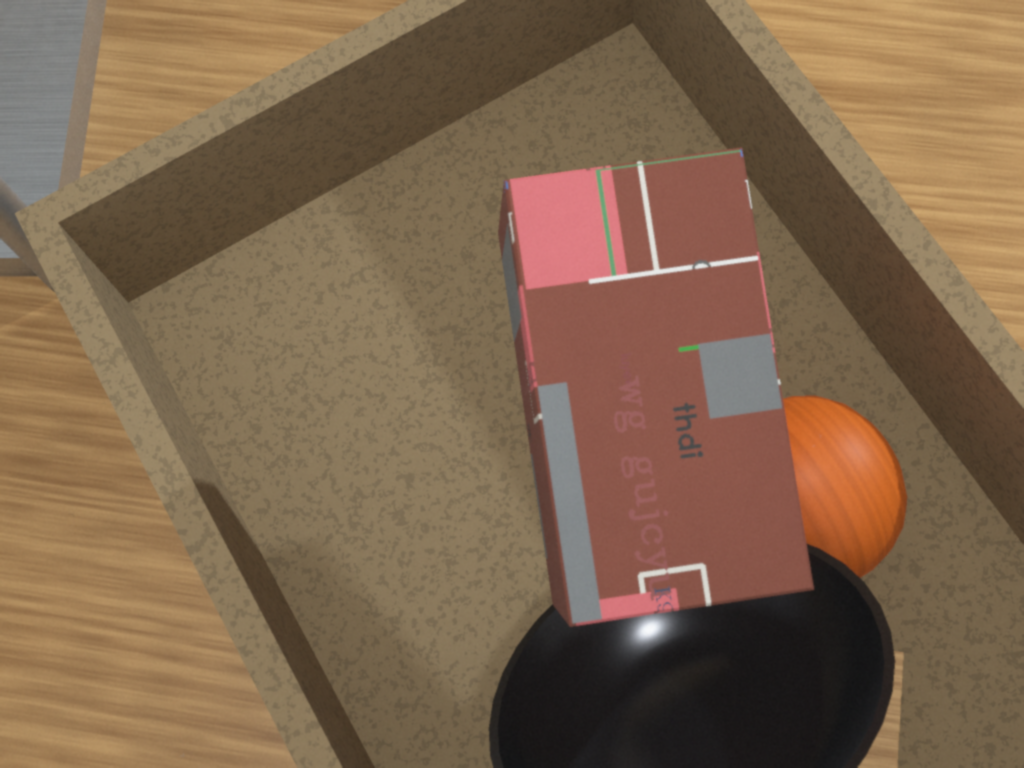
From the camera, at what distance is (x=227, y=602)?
1.389 ft

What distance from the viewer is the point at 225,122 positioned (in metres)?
0.48

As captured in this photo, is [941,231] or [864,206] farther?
[941,231]

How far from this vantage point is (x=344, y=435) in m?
0.52

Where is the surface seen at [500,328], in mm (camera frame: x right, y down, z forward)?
(-4, -21, 525)

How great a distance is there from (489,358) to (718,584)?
183mm

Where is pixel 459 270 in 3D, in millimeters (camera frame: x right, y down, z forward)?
(-21, -45, 534)

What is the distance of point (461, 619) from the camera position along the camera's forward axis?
0.49 metres

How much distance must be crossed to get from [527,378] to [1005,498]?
192mm

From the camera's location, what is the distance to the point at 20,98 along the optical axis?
55.9 cm

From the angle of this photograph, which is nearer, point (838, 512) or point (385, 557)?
point (838, 512)

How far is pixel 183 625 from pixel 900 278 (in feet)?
0.93

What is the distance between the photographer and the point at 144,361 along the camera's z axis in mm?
488

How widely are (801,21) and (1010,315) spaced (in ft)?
0.49

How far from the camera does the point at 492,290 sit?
0.53 m

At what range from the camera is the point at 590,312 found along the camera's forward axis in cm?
36.7

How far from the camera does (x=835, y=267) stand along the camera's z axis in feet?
1.66

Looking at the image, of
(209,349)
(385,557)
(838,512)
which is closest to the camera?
(838,512)

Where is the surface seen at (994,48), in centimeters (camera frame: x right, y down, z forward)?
(19.7, -13.7, 55.3)

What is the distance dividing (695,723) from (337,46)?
10.44 inches

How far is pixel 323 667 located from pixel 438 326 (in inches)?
5.36

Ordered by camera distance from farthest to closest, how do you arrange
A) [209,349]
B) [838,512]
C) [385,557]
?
[209,349]
[385,557]
[838,512]

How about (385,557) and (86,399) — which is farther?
(86,399)
